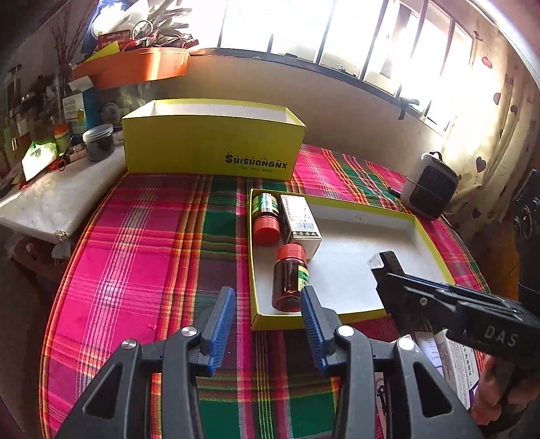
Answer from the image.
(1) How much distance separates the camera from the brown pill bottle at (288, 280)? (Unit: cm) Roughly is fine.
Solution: Roughly 16 cm.
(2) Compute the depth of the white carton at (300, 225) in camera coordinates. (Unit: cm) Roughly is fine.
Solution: It's about 20 cm away.
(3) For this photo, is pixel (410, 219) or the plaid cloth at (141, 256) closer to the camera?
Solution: It looks like the plaid cloth at (141, 256) is nearer.
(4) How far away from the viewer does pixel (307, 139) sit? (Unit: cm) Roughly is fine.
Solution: 56 cm or so.
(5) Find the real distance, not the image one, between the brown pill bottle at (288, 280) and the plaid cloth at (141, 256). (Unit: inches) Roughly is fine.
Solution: Looks like 6 in.
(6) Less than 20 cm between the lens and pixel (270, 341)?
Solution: yes
